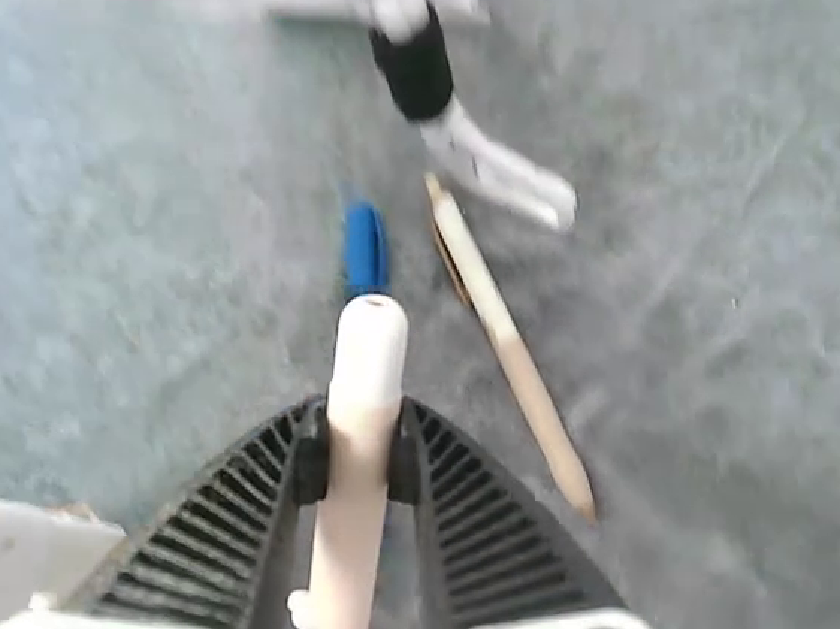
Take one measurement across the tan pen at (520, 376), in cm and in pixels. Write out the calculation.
Physical size ~ 15.2 cm
Edges: (426, 182), (591, 522)
Apparent size = sqrt((591 - 426)**2 + (522 - 182)**2) = 378 px
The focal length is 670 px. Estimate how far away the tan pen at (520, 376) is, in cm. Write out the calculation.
Depth = focal length * physical size / apparent size = 670 * 15.2 / 378 = 26.9 cm
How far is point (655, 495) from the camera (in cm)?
23.0
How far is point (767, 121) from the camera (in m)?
0.272
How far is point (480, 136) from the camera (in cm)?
29.3
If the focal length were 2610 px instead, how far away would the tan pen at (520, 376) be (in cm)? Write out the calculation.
Depth = focal length * physical size / apparent size = 2610 * 15.2 / 378 = 105.0 cm
